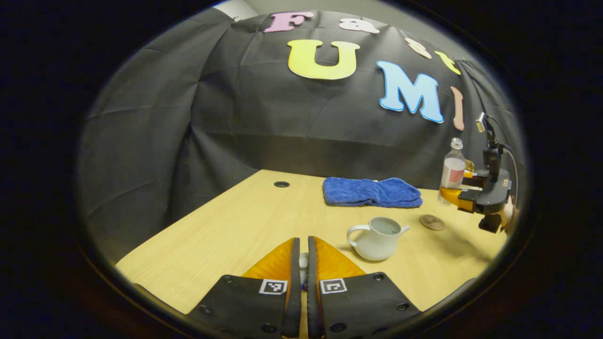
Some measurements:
Q: Distance of the teapot seen at 375,238 from the lens, in centimetres? Reply in plain English.
A: Depth: 18.0 cm.
Q: The table seen at 245,221 farther than the spot at pixel 232,237 by, in centimetres? Reply in plain English.
A: Roughly 5.7 cm.
Q: Is the spot at pixel 384,243 set back farther from the camera than the spot at pixel 216,134? (Y/N)
A: N
Q: The spot at pixel 209,242 closer than 10 cm to the lens? (Y/N)
A: N
Q: Which is nearer to the camera, would you say: the spot at pixel 379,225 or the spot at pixel 255,146? Reply in plain English.
A: I'd say the spot at pixel 379,225.
Q: distance from camera to the spot at pixel 416,120, in centimetres? Reply in plain English.
A: Somewhere near 49.2 cm.
Q: Measure how far the table seen at 245,221 and the teapot seen at 375,238 are from each other. Report lengths in centimetres. Reply in plain English.
A: That's roughly 25.1 cm.
Q: distance from the spot at pixel 384,243 to the spot at pixel 209,242, in centimetres? Reply in plain English.
A: It comes to 28.5 cm.
